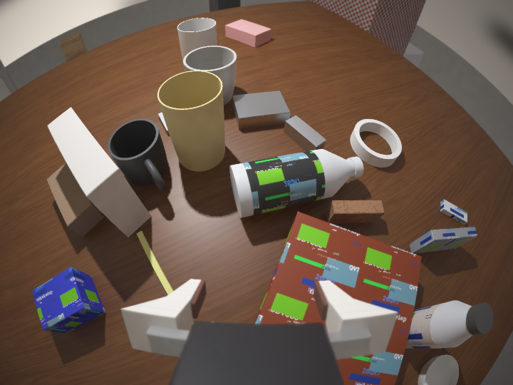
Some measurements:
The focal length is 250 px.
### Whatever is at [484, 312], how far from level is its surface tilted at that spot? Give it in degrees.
0

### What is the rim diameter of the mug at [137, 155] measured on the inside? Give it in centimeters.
6.9

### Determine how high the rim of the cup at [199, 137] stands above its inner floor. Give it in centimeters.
12.0

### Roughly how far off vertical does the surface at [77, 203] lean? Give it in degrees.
90

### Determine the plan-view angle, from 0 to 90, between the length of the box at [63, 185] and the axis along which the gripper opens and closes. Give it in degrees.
42

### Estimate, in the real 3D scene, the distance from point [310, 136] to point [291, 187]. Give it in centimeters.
12.5

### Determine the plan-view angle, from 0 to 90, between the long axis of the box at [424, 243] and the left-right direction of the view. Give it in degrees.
0

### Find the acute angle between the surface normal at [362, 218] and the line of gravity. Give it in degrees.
90

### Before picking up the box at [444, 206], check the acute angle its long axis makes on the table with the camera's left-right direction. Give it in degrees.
26

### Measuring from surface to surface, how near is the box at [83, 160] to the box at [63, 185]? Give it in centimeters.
0.7

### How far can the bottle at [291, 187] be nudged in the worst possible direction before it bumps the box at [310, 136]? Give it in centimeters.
2.2

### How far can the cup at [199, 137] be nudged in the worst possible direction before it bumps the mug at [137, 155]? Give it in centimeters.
1.3

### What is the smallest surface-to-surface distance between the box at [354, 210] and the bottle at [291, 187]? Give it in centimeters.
0.7

